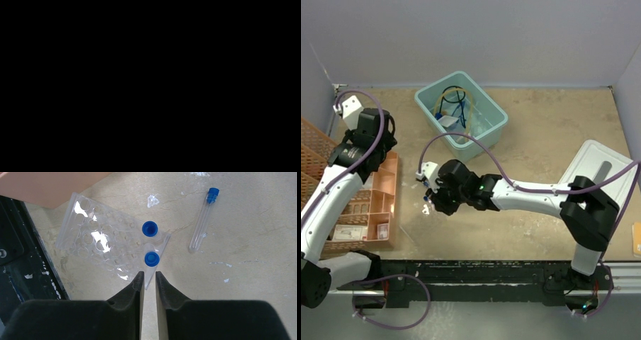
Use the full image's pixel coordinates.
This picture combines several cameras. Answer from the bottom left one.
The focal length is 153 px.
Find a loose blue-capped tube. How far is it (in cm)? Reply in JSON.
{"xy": [201, 228], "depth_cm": 20.8}
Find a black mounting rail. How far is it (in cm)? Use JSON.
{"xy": [21, 260], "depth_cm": 23.6}
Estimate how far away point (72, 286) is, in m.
0.238
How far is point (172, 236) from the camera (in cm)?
21.4
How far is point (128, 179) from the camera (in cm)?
21.1
